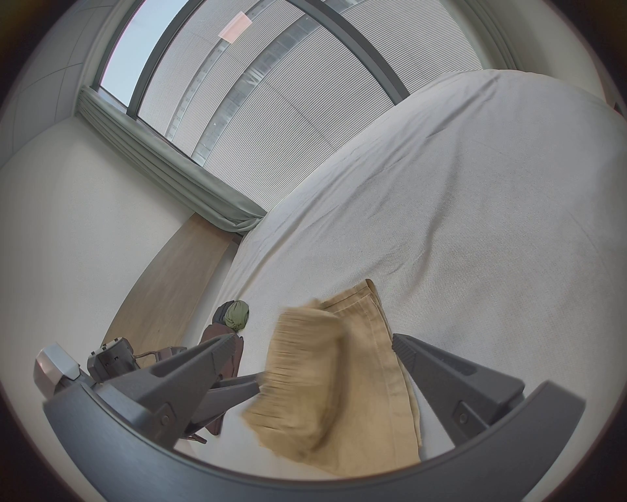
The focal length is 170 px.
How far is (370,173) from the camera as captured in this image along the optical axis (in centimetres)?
46.5

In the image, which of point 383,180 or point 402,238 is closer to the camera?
point 402,238

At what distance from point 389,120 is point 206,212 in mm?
1358

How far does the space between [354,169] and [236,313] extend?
2.135ft

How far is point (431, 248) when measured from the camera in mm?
211

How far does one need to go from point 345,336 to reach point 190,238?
4.275 ft

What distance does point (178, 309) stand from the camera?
0.80 m

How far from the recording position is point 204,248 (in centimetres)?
113.7

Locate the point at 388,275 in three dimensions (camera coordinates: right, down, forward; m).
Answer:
(0.114, 0.036, 0.244)

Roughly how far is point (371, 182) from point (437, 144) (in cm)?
19.7

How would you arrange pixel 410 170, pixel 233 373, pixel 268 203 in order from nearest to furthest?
1. pixel 410 170
2. pixel 233 373
3. pixel 268 203

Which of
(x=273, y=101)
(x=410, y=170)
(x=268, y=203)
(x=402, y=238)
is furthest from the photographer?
(x=268, y=203)

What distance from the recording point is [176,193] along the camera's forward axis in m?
1.07

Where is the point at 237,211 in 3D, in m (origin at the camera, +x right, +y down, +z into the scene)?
(-0.597, -0.318, 1.262)

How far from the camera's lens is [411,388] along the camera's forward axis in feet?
0.45

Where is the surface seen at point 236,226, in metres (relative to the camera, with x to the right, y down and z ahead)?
(-0.609, -0.203, 1.280)

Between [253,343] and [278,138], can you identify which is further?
[278,138]

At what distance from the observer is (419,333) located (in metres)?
0.17

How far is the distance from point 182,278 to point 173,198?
0.74 metres

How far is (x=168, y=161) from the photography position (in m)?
0.93

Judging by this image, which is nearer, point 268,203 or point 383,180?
point 383,180

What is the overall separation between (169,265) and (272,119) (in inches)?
45.93

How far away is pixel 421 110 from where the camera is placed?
1.540 feet
